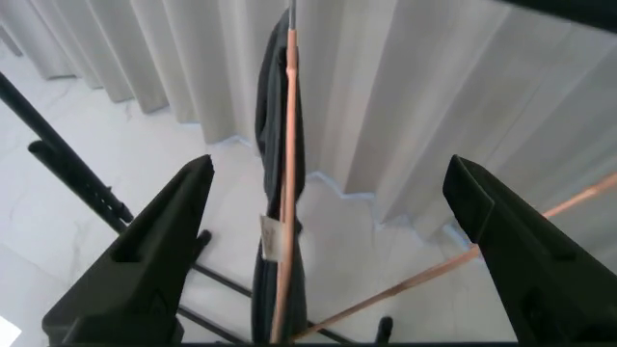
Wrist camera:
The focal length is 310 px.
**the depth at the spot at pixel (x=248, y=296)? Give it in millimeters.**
1053 millimeters

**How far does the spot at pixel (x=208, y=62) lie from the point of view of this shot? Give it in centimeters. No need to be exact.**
107 centimeters

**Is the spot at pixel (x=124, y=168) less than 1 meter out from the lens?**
Nope

